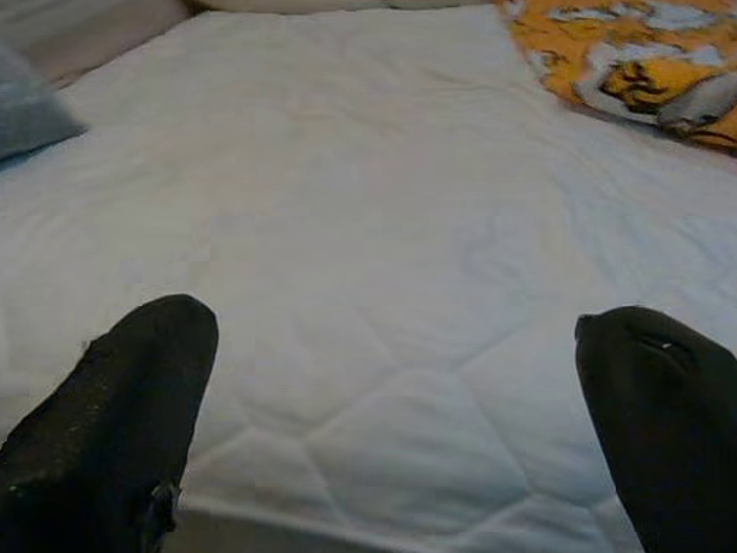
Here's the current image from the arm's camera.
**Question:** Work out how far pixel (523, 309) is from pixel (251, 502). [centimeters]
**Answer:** Close to 23.6 centimeters.

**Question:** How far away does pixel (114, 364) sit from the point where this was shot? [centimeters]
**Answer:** Somewhere near 7.3 centimeters.

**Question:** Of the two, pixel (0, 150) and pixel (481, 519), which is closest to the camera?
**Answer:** Pixel (481, 519) is nearer.

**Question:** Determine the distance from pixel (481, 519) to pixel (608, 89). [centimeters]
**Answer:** Somewhere around 53.0 centimeters.

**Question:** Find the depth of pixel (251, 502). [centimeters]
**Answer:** It's about 38.4 centimeters away.

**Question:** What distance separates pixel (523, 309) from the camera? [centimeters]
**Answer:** Maybe 42.8 centimeters.

